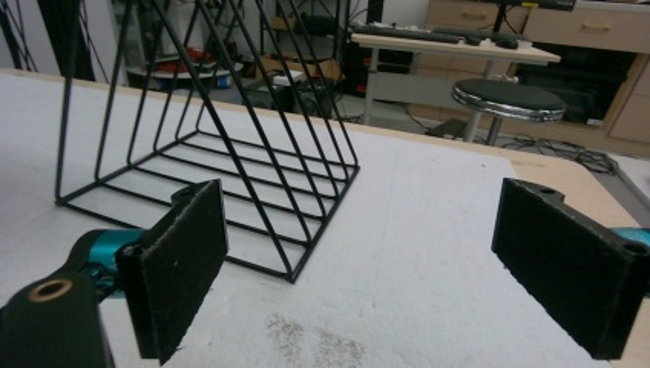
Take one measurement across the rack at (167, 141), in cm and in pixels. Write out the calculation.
Actual size ≈ 23.3 cm
Opposite edges: (64, 76), (357, 170)
Apparent size = √((357 - 64)² + (170 - 76)²) = 308 px
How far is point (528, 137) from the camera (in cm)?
230.1
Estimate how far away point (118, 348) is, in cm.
15.6
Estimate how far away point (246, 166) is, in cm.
31.8
